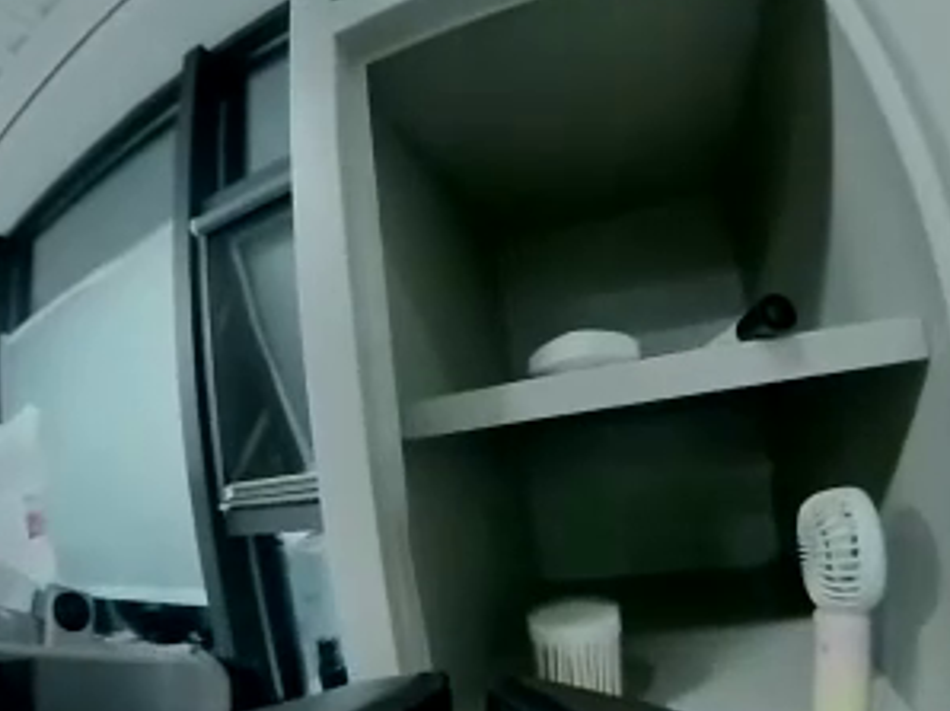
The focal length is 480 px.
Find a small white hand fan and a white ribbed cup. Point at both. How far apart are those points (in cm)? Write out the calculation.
Small white hand fan: pixel (843, 610), depth ≈ 19.6 cm
White ribbed cup: pixel (575, 648), depth ≈ 25.2 cm
Offset in the image plane ≈ 13.2 cm
Depth offset = 25.2 - 19.6 = 5.6 cm
Total distance = √(offset in the image plane² + depth offset²) = √(13.2² + 5.6²) = 14.3 cm
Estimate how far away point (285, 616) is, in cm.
133.2
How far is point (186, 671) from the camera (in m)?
0.114
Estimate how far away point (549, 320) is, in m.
0.586
